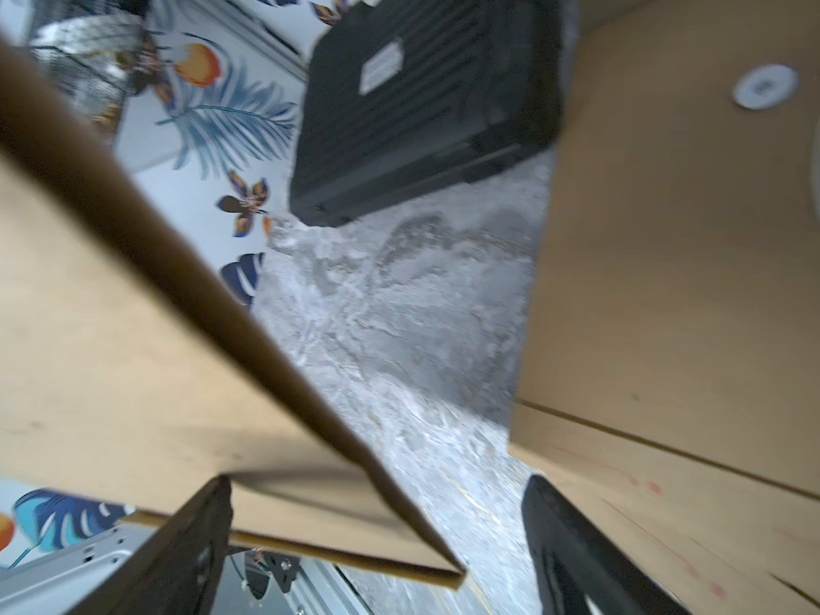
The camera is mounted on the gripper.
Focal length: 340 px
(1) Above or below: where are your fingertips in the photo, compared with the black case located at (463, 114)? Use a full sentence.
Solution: The fingertips appear below the black case located at (463, 114) in the photo.
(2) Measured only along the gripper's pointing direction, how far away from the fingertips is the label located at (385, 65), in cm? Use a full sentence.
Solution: To be level with the label located at (385, 65), the gripper must still advance 39.8 cm.
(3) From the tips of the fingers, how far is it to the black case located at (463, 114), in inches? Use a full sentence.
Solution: The distance separating the black case located at (463, 114) from the fingertips is 11.3 in.
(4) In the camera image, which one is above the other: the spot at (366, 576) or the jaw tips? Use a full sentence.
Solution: The jaw tips appear above the spot at (366, 576) in the camera image.
